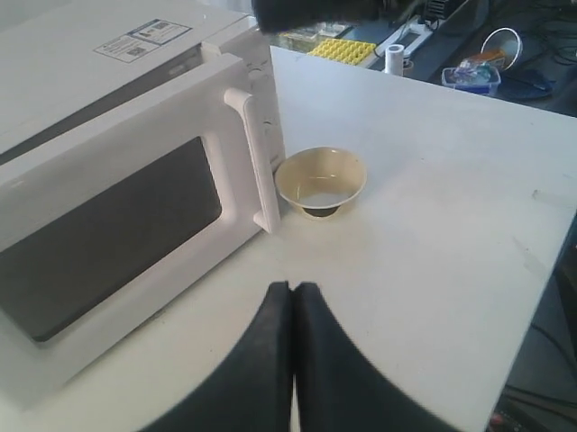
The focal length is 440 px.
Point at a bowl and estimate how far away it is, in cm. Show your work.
Location: (320, 180)
Endpoints: (287, 201), (355, 154)
Size in pixels = √((355 − 287)² + (201 − 154)²) = 83 px
Physical size ≈ 11.9 cm
Depth = focal length × physical size ÷ size in pixels = 440 × 11.9 ÷ 83 = 63.1 cm
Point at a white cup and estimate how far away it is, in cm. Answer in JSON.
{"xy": [394, 58], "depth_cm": 209.1}
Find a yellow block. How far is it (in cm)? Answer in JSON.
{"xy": [343, 49], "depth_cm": 278.0}
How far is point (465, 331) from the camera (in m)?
0.475
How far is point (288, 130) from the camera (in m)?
0.818
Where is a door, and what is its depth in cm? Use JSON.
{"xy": [118, 153], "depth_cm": 39.1}
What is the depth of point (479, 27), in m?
2.882
